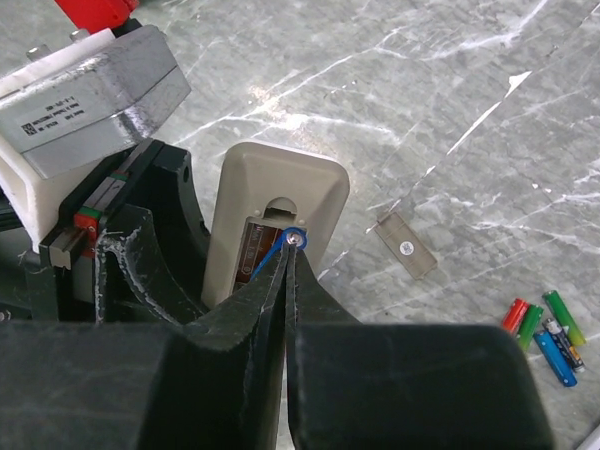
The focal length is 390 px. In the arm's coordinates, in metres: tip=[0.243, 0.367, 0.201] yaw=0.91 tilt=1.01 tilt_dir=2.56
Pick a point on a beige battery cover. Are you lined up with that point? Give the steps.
Beige battery cover: at (276, 189)
Spot straight below the gripper: (327, 258)
Gap right in the picture ≈ -0.003 m
Gap up in the picture ≈ 0.025 m
Picture right, in the arm's axes = (cos(yaw), sin(yaw)) = (cos(0.91), sin(0.91)) = (0.614, 0.790)
Picture up, in the arm's axes = (-sin(yaw), cos(yaw)) = (-0.790, 0.614)
Move = gap right × picture right + gap up × picture up = -0.003 × (0.614, 0.790) + 0.025 × (-0.790, 0.614) = (-0.022, 0.013) m
Target = tip + move = (0.243, 0.367) + (-0.022, 0.013) = (0.221, 0.380) m
Length of the move = √((-0.022)² + 0.013²) = 0.026 m
Lined up (within 0.02 m)? 0.026 ≥ 0.02, so no
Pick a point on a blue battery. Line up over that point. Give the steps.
Blue battery: at (542, 339)
Spot straight below the gripper: (327, 258)
Gap right in the picture ≈ 0.167 m
Gap up in the picture ≈ -0.063 m
Picture right, in the arm's axes = (cos(yaw), sin(yaw)) = (cos(0.91), sin(0.91)) = (0.614, 0.790)
Picture up, in the arm's axes = (-sin(yaw), cos(yaw)) = (-0.790, 0.614)
Move = gap right × picture right + gap up × picture up = 0.167 × (0.614, 0.790) + (-0.063) × (-0.790, 0.614) = (0.152, 0.093) m
Target = tip + move = (0.243, 0.367) + (0.152, 0.093) = (0.395, 0.460) m
Length of the move = √(0.152² + 0.093²) = 0.178 m
Lined up before moving (within 0.02 m)? 0.178 ≥ 0.02, so no
